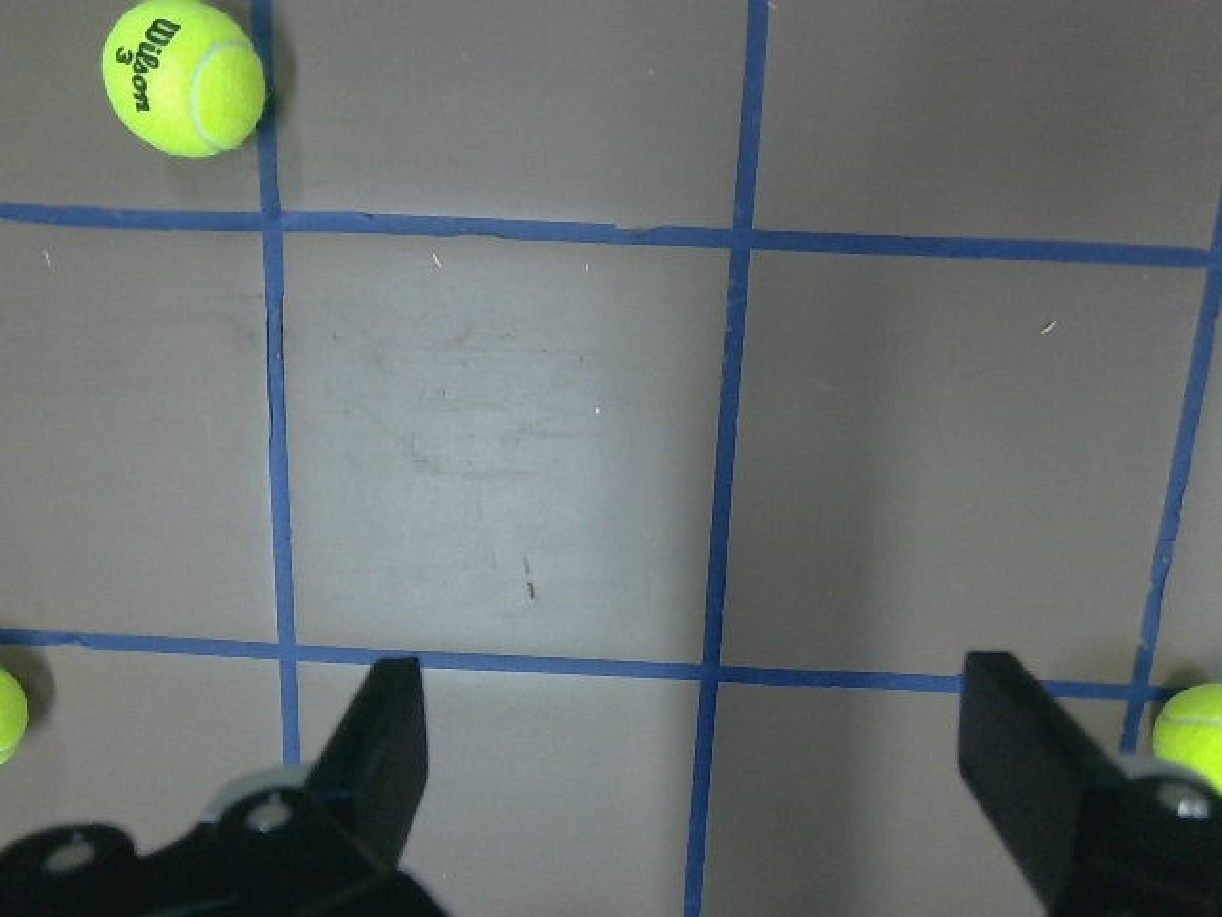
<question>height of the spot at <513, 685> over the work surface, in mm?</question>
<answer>0</answer>
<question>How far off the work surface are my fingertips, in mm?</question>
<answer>316</answer>
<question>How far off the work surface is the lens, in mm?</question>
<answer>464</answer>
